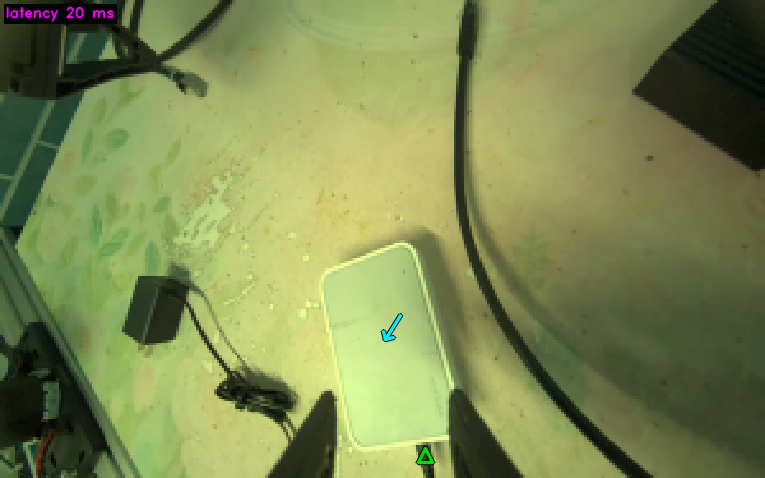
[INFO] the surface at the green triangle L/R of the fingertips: Right.
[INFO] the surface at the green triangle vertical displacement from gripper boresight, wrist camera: Down by 79 mm.
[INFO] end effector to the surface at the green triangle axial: 26 mm.
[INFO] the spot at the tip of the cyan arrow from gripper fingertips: 65 mm.
